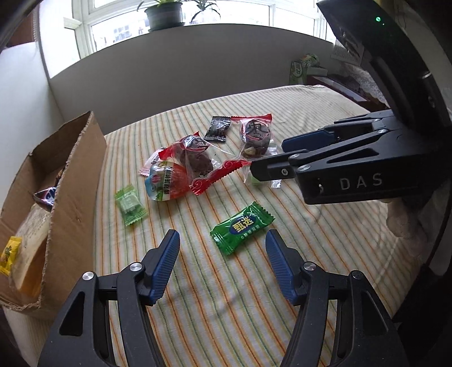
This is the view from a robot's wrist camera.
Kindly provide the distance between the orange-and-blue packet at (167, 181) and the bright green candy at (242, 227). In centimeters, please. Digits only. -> 8
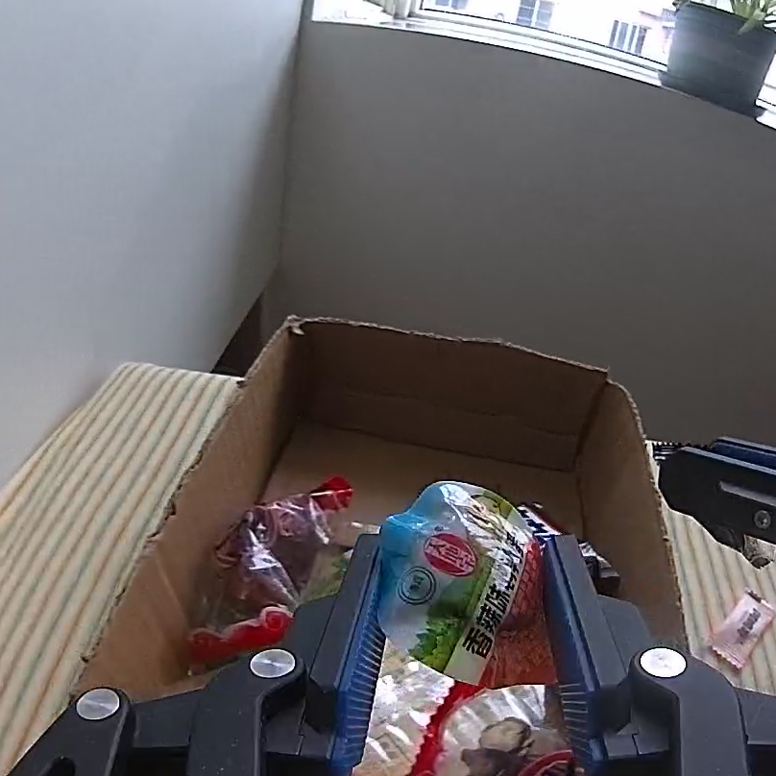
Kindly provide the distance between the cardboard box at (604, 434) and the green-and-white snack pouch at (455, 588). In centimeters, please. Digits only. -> 19
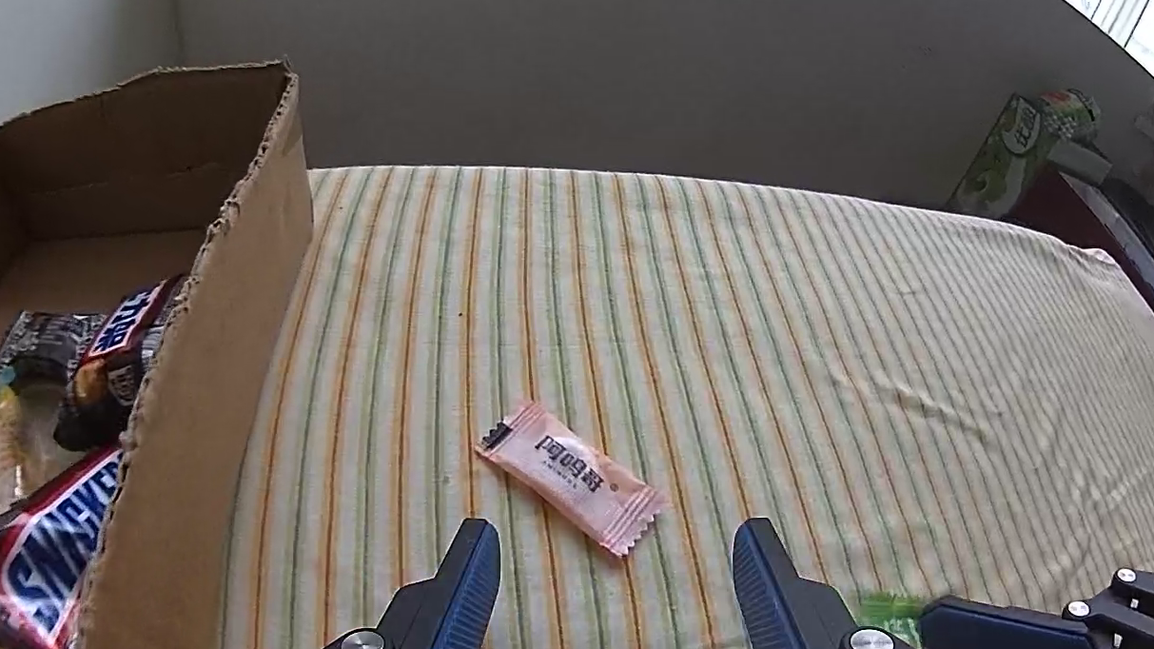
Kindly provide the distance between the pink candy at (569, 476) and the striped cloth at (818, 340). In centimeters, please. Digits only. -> 11
